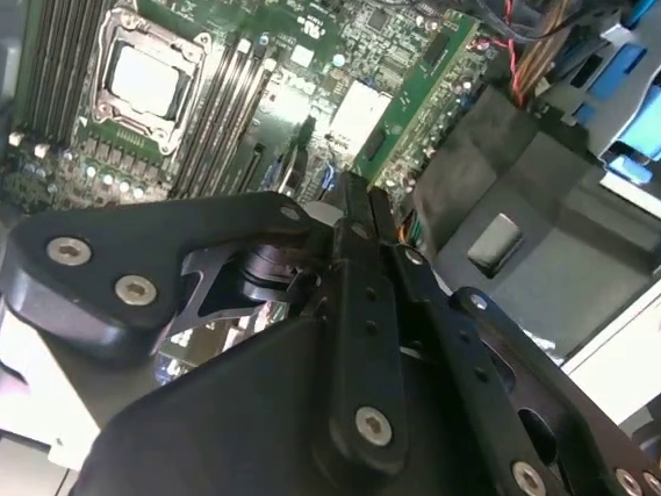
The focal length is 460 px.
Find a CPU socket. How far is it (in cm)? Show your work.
Position in the image: (149, 79)
Endpoints: (99, 50), (197, 99)
Span in the image = √((197 - 99)² + (99 - 50)²) = 110 px
Actual span ≈ 7.6 cm
Distance = focal length × actual span / span in the image = 460 × 7.6 / 110 = 31.8 cm
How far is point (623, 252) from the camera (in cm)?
23.0
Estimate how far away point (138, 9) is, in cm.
31.8
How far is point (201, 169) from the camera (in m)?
0.374
